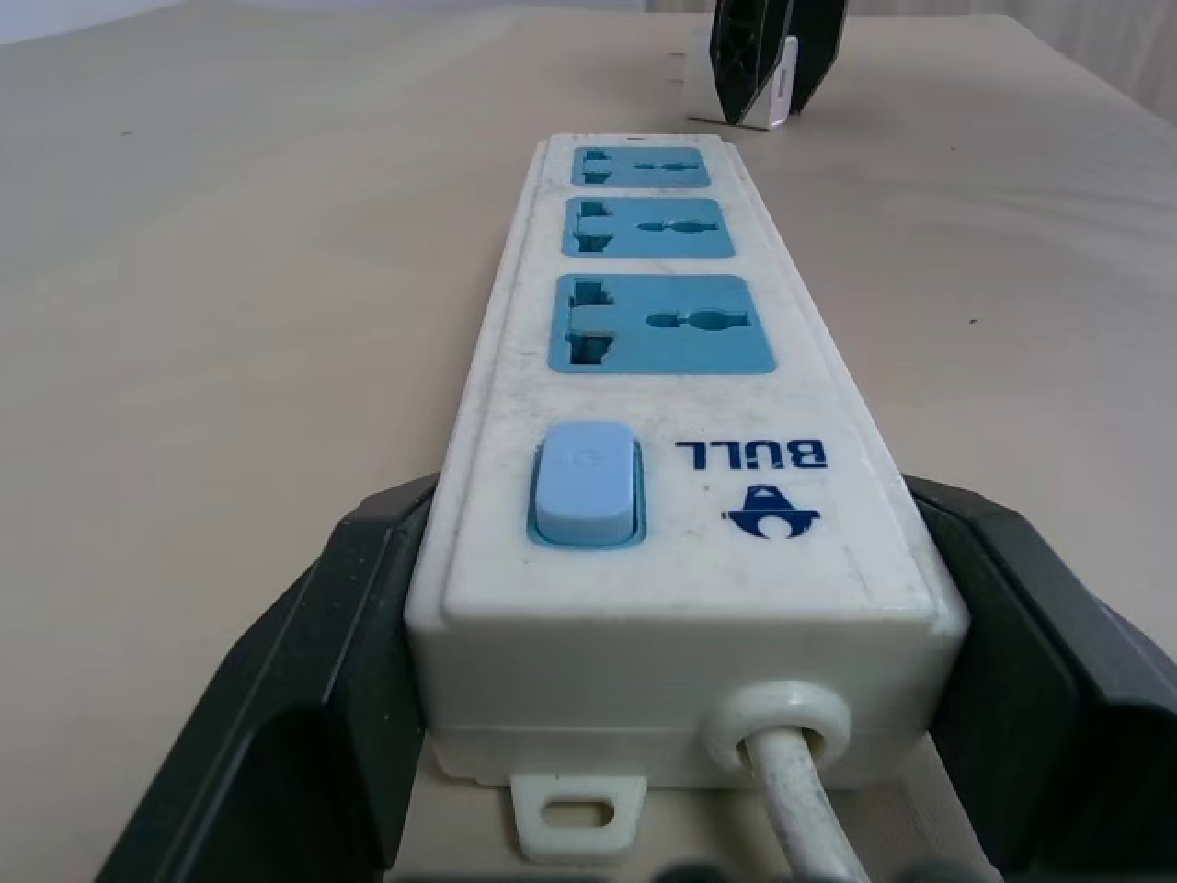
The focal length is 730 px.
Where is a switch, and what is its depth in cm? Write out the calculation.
Position in the image: (589, 486)
Opposite edges: (536, 484), (635, 484)
Span in pixels = 635 - 536 = 99 px
Physical span ≈ 1.1 cm
Distance from the camera = focal length * physical span / span in pixels = 730 * 1.1 / 99 = 8.1 cm
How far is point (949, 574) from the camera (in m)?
0.074
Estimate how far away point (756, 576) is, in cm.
7.2
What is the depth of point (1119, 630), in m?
0.062
